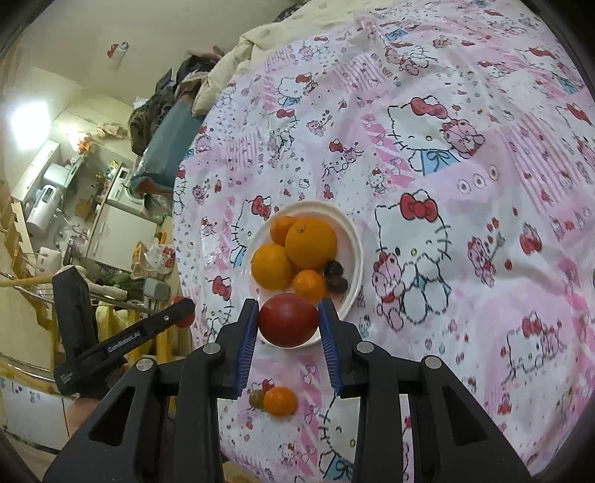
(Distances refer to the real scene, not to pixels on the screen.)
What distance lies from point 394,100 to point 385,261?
9.72 inches

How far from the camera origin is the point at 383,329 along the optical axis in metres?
0.206

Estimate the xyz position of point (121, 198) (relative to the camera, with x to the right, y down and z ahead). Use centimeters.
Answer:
(-194.5, -56.7, 212.1)

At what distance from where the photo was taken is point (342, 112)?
0.322m

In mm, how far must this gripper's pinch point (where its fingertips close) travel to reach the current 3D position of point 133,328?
137

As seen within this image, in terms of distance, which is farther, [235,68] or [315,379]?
[235,68]

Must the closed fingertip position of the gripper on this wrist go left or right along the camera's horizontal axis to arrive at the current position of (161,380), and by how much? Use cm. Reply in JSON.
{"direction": "left", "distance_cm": 4.7}

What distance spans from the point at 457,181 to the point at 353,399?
262mm

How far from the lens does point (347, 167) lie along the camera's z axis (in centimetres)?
30.3

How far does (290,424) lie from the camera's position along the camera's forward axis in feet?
0.758

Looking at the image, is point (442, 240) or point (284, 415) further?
point (284, 415)

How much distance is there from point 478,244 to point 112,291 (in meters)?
1.586

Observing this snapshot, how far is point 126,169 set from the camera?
2270 mm

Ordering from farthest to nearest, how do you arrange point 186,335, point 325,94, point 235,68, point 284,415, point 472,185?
point 186,335 → point 235,68 → point 325,94 → point 284,415 → point 472,185

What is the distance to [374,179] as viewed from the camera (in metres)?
0.262

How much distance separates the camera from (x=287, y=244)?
281 mm

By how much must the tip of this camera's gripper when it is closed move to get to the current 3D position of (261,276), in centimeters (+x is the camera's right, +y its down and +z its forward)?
(-3.5, 0.1, 16.3)

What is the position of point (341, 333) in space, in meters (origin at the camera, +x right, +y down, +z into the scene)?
(0.023, 0.036, 0.091)

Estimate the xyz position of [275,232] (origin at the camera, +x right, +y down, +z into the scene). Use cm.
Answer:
(-1.7, -2.0, 31.5)

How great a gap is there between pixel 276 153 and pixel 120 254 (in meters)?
2.378

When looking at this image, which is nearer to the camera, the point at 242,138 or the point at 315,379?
the point at 315,379

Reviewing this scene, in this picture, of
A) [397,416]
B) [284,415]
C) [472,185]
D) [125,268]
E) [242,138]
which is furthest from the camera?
[125,268]

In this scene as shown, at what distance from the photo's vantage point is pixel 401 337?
0.627 feet

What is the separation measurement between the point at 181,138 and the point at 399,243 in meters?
0.668

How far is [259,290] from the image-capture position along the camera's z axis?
0.343 m

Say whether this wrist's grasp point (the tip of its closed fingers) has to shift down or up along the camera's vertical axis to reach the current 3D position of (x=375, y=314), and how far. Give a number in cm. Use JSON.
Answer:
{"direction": "down", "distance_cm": 3.3}

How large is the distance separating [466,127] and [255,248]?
1.141 ft
